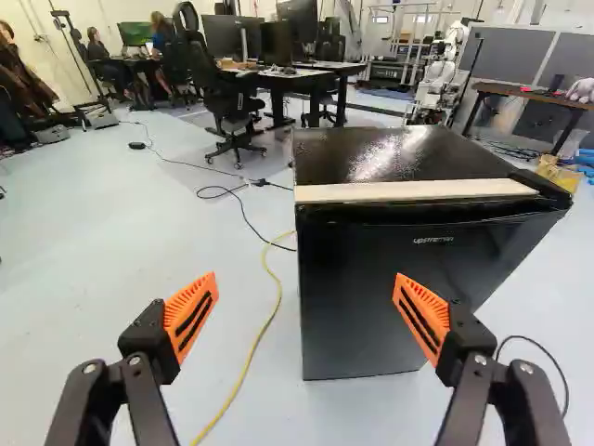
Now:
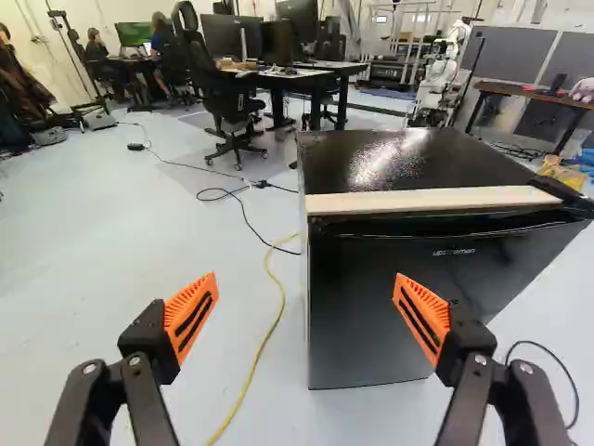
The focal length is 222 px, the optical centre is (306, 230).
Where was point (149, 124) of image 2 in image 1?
[151, 123]
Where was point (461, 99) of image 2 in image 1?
[460, 100]
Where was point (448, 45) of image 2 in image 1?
[446, 46]
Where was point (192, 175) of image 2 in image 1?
[192, 173]
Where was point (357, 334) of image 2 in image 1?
[347, 322]
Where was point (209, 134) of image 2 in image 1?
[209, 133]
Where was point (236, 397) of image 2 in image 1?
[232, 386]
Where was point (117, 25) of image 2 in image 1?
[119, 25]
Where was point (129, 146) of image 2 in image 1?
[130, 144]
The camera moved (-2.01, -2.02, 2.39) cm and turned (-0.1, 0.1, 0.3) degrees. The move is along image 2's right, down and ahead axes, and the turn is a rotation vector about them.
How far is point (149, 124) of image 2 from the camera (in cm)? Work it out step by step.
In image 1: (151, 123)
Lens distortion: small
Without the rotation = (151, 123) rotated by (0.1, -0.1, -0.3) degrees = (150, 123)
Shift in x = 150 - 149 = 1 px, too small to triangulate
Estimated depth ≈ 346.5 cm
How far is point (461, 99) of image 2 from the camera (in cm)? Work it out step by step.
In image 1: (460, 100)
Lens distortion: small
Without the rotation = (460, 100) rotated by (0.1, -0.1, -0.3) degrees = (459, 99)
Shift in x = 459 - 461 = -2 px, too small to triangulate
Estimated depth ≈ 266.1 cm
